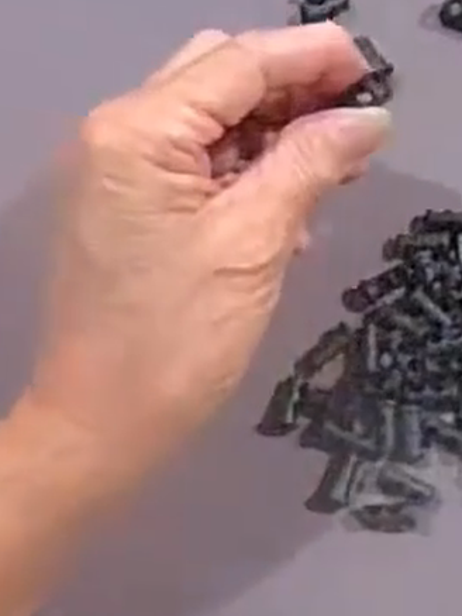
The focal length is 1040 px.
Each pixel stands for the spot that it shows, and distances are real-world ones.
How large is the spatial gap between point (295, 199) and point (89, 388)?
0.073 m

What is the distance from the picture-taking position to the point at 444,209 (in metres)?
0.329

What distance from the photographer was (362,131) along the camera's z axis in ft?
0.933

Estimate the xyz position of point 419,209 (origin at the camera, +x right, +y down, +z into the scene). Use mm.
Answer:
(60, -32, 333)

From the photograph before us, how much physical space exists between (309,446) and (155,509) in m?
0.050

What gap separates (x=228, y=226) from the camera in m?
0.260

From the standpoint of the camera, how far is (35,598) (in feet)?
0.914

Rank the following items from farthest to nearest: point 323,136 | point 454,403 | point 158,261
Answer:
point 454,403 > point 323,136 > point 158,261

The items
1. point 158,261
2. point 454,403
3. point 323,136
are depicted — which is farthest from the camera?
point 454,403

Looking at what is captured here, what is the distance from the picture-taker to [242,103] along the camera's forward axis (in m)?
0.269

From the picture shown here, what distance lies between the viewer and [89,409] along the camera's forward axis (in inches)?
10.03

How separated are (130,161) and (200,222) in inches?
0.90

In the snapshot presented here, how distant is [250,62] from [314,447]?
117 mm

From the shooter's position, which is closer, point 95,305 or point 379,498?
point 95,305

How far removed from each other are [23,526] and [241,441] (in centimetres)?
8.1

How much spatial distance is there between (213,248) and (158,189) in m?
0.020

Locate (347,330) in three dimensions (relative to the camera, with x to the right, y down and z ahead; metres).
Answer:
(0.036, 0.007, 0.320)

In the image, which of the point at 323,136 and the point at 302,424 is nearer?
the point at 323,136

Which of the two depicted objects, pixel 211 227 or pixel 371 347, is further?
pixel 371 347

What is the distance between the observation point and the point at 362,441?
12.21 inches

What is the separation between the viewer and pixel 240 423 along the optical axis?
0.316 metres

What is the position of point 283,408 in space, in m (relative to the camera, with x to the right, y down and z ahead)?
(0.016, 0.030, 0.315)

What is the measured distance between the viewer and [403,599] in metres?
0.300
